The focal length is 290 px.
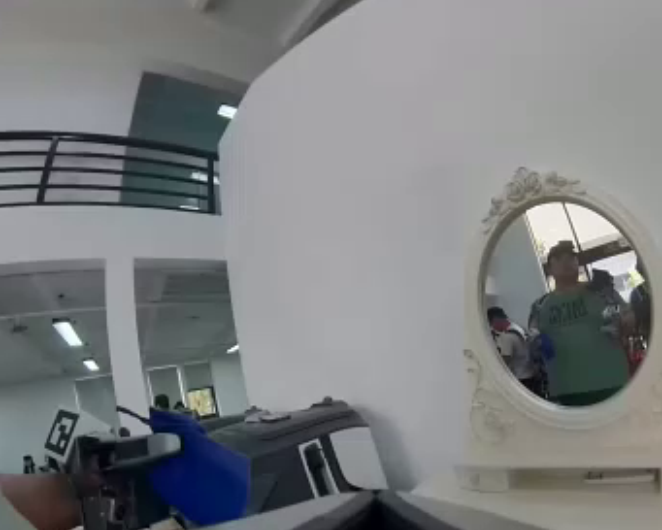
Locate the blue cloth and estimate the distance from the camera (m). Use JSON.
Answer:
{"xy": [198, 466], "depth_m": 0.243}

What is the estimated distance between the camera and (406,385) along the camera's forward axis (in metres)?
0.997

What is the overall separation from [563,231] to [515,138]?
31.4cm

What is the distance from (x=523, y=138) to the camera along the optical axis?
2.461 feet

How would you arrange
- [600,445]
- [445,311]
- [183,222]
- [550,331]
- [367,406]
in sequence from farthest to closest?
1. [183,222]
2. [367,406]
3. [445,311]
4. [550,331]
5. [600,445]

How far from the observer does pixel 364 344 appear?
120.9cm

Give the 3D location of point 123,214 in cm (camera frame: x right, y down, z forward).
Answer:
(-180.8, -51.7, 243.2)

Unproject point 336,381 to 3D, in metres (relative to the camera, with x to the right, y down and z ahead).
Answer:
(0.019, 0.559, 1.337)

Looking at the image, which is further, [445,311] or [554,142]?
[445,311]

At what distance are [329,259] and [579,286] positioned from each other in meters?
1.072

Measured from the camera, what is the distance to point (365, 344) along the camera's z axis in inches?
47.11

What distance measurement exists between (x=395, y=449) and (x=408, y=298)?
625mm

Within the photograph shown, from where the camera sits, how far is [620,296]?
51.9cm

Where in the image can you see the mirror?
(583, 319)

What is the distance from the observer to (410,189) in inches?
42.79

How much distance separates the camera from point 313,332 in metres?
1.519

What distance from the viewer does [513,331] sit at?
28.60 inches

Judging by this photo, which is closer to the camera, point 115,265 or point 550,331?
point 550,331

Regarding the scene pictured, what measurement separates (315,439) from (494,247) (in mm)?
783
